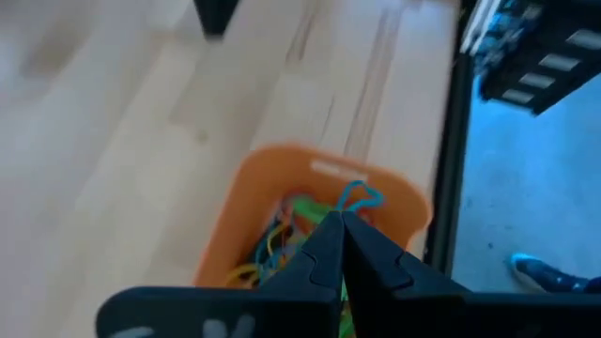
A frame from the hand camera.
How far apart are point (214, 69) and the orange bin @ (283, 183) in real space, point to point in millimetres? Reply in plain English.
I'd say 169mm.
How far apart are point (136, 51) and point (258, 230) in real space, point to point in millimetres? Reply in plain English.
I'd say 259mm.
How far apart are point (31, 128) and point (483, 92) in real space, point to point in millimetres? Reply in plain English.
I'd say 638mm.
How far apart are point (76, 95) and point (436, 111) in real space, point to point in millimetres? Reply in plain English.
I'd say 396mm.
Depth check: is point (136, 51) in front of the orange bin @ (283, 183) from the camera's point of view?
no
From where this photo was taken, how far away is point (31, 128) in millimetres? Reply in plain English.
About 313mm from the camera.
